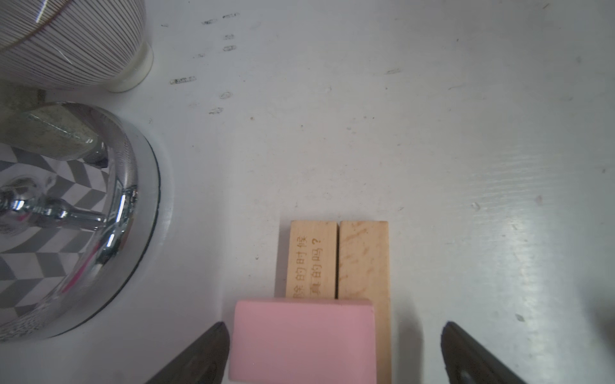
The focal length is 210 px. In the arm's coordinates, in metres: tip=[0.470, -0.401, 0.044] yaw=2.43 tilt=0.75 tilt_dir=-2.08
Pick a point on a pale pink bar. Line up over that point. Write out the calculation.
Pale pink bar: pixel (299, 341)
Going straight down, the gripper lands at: (329, 334)
Gap right in the picture ≈ -0.011 m
Gap up in the picture ≈ -0.001 m
Picture right, in the arm's axes = (cos(yaw), sin(yaw)) = (cos(2.43), sin(2.43)) = (-0.757, 0.653)
Picture up, in the arm's axes = (-sin(yaw), cos(yaw)) = (-0.653, -0.757)
Move = gap right · picture right + gap up · picture up = -0.011 · (-0.757, 0.653) + (-0.001) · (-0.653, -0.757) = (0.009, -0.006) m
New position = tip + move = (0.470, -0.401) + (0.009, -0.006) = (0.479, -0.407) m
Length of the move = √(0.009² + (-0.006)²) = 0.011 m
Lined up before moving (within 0.02 m)? 0.011 < 0.02, so yes
